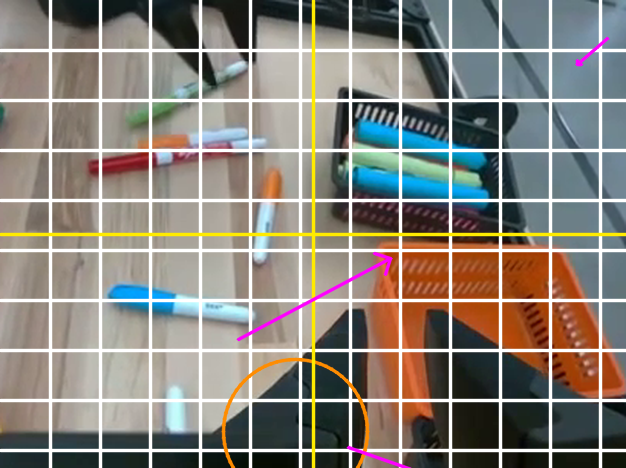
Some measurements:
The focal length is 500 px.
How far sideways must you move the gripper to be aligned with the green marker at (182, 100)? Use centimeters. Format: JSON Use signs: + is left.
{"left_cm": 15.0}

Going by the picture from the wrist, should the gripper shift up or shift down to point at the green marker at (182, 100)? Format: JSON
{"estimate": "up"}

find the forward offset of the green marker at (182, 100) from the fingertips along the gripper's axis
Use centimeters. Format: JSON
{"estimate_cm": 33.5}

